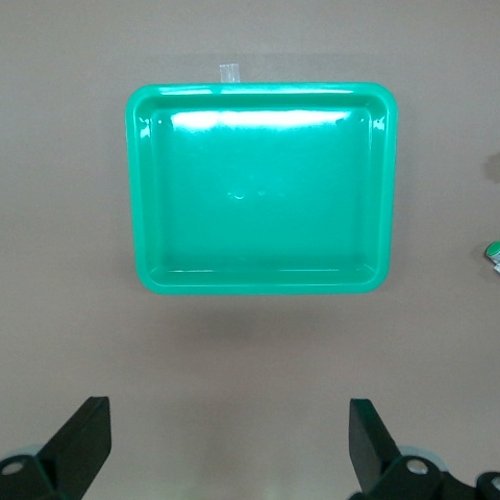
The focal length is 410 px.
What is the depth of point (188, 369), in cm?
59.2
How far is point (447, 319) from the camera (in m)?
0.577
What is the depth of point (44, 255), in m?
0.556
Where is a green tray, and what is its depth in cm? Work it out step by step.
Position in the image: (264, 181)
Opposite edges: (130, 188), (393, 188)
Apparent span = 393 - 130 = 263 px
True span ≈ 33.1 cm
Distance from the camera = focal length × true span / apparent span = 410 × 33.1 / 263 = 51.6 cm
